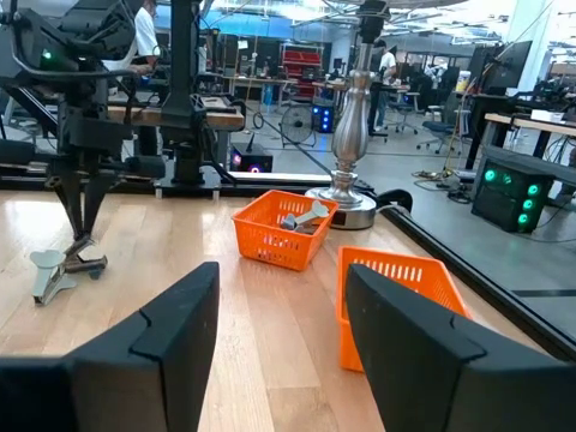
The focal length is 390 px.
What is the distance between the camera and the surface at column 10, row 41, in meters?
Roughly 0.344 m.
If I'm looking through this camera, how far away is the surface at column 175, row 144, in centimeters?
Roughly 70.2 cm.
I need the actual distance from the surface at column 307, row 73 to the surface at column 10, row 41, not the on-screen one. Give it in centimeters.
Roughly 392.7 cm.
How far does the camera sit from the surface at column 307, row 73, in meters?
Roughly 4.026 m.
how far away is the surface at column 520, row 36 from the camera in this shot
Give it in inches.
Roughly 142.2 in.
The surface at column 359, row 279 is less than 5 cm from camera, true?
Nope.
